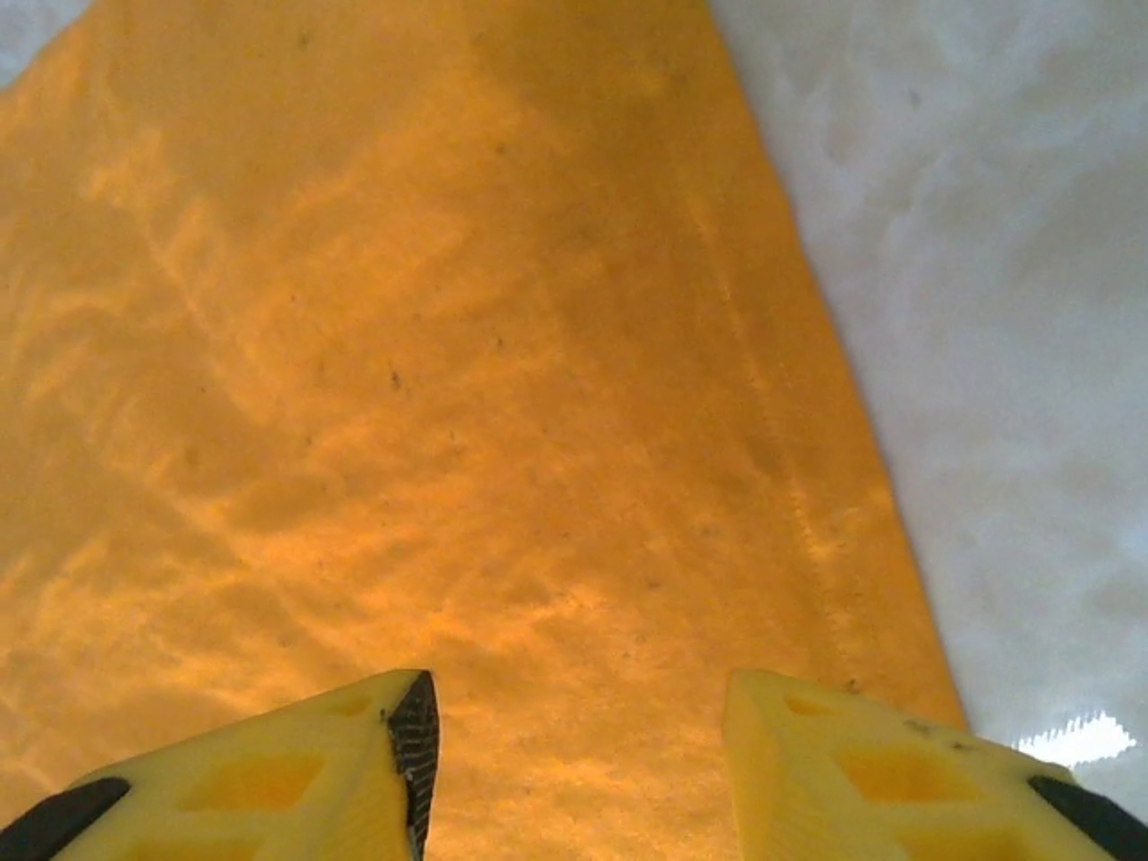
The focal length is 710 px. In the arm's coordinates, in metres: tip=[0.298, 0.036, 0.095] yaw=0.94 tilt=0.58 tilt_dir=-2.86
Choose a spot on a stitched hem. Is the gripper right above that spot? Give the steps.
Stitched hem: pixel (808, 485)
Going straight down, the gripper lands at: (742, 551)
Error right in the picture ≈ 0.014 m
Error up in the picture ≈ 0.016 m
Picture right, in the arm's axes = (cos(yaw), sin(yaw)) = (cos(0.94), sin(0.94)) = (0.590, 0.808)
Picture up, in the arm's axes = (-sin(yaw), cos(yaw)) = (-0.808, 0.590)
Move = error right × picture right + error up × picture up = 0.014 × (0.590, 0.808) + 0.016 × (-0.808, 0.590) = (-0.005, 0.021) m
Target = tip + move = (0.298, 0.036) + (-0.005, 0.021) = (0.293, 0.057) m
Length of the move = √((-0.005)² + 0.021²) = 0.022 m
Lined up (within 0.02 m)? 0.022 ≥ 0.02, so no
